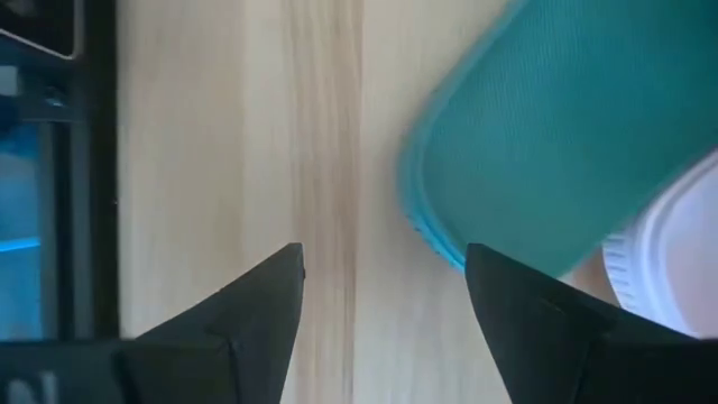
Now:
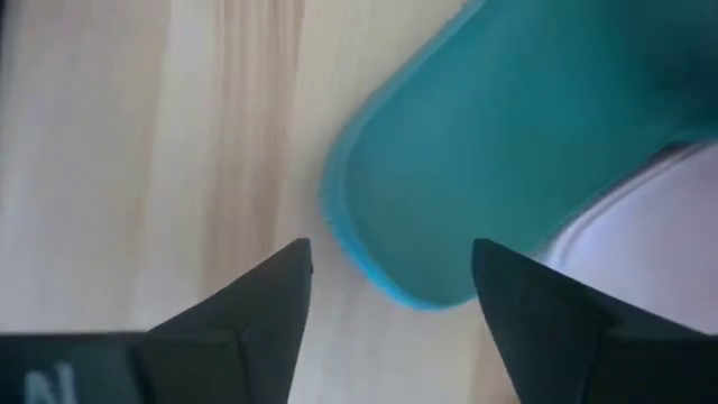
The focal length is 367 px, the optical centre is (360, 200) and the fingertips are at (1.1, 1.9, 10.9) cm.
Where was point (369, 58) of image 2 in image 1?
[429, 55]
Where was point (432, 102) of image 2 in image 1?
[497, 88]
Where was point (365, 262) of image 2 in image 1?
[450, 251]
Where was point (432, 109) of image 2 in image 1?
[498, 95]
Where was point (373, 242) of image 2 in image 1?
[451, 231]
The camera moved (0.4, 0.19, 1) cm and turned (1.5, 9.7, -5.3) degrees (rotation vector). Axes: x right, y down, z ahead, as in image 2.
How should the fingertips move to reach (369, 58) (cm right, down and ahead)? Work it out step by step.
In image 1: (429, 55)
Lens distortion: small, but the shift is too small to rely on once the turn is undone
Depth by eye ≈ 14.8 cm
Right of the camera = (x - centre x) · depth / focal length = (369 - 360) · 14.8 / 367 = 0.4 cm
Down from the camera = (y - centre y) · depth / focal length = (58 - 200) · 14.8 / 367 = -5.7 cm
From the fingertips = (right, down, depth) - fingertips = (0.4, -5.7, 14.8) - (1.1, 1.9, 10.9) = (-0.7, -7.6, 3.9) cm
If I closed now, would that point be between the fingertips? no
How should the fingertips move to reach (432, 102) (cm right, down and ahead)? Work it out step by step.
In image 1: (497, 88)
Lens distortion: small, but the shift is too small to rely on once the turn is undone
Depth by eye ≈ 14.2 cm
Right of the camera = (x - centre x) · depth / focal length = (432 - 360) · 14.2 / 367 = 2.8 cm
Down from the camera = (y - centre y) · depth / focal length = (102 - 200) · 14.2 / 367 = -3.8 cm
From the fingertips = (right, down, depth) - fingertips = (2.8, -3.8, 14.2) - (1.1, 1.9, 10.9) = (1.7, -5.7, 3.3) cm
If I closed now, would that point be between the fingertips? no
